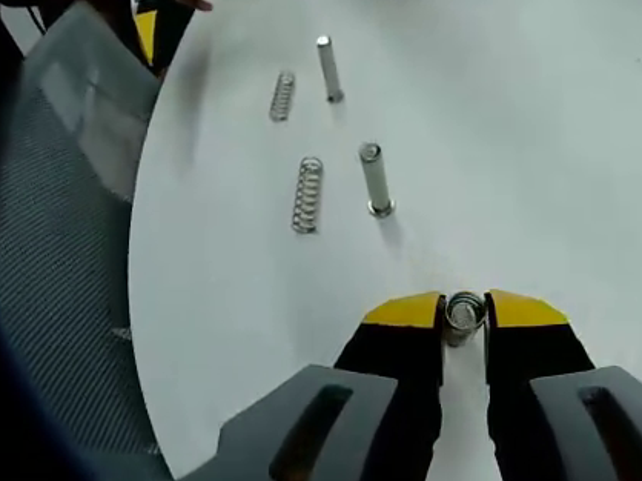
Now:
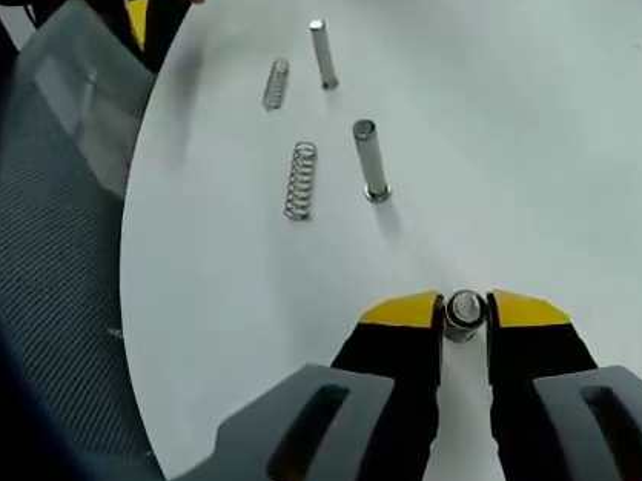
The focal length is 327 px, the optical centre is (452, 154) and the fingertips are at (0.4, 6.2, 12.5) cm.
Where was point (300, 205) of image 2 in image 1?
[306, 219]
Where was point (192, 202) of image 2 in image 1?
[200, 210]
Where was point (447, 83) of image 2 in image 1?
[451, 97]
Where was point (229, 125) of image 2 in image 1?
[236, 134]
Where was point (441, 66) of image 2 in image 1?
[445, 80]
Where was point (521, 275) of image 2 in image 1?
[521, 280]
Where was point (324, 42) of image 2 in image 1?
[330, 57]
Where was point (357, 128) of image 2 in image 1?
[363, 151]
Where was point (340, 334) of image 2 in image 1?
[342, 336]
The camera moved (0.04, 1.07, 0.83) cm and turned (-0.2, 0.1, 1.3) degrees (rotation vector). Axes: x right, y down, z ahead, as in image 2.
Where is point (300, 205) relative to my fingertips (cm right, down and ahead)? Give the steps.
Match in image 1: (306, 219)
Lens distortion: significant, but it mostly cancels in the depth
Without the rotation = (306, 219) rotated by (0.2, -0.1, -1.3) degrees = (307, 221)
Disparity in y = 221 - 205 = 16 px
Pixels from centre = 221 - 154 = 67 px
Depth = (focal length * move down - pixels from centre * move ahead) / disparity = (327 * 1.07 - 67 * 0.83) / 16 = (349.89 - 55.61) / 16 = 294.28 / 16 = 18.4 cm
Right of the camera ~ -9.4 cm
Down from the camera ~ 3.2 cm
Offset = (right, down, depth) - fingertips = (-9.4, 3.2, 18.4) - (0.4, 6.2, 12.5) = (-9.8, -3.0, 5.9) cm
Is that point where the fingertips would close? no
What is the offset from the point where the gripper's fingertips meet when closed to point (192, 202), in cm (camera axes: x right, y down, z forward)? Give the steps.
Match in image 1: (200, 210)
Lens distortion: too large to triangulate
Estimated depth ~ 17.7 cm
Right of the camera ~ -18.6 cm
Down from the camera ~ 3.4 cm
Offset = (right, down, depth) - fingertips = (-18.6, 3.4, 17.7) - (0.4, 6.2, 12.5) = (-19.0, -2.8, 5.2) cm
Is that point where the fingertips would close? no
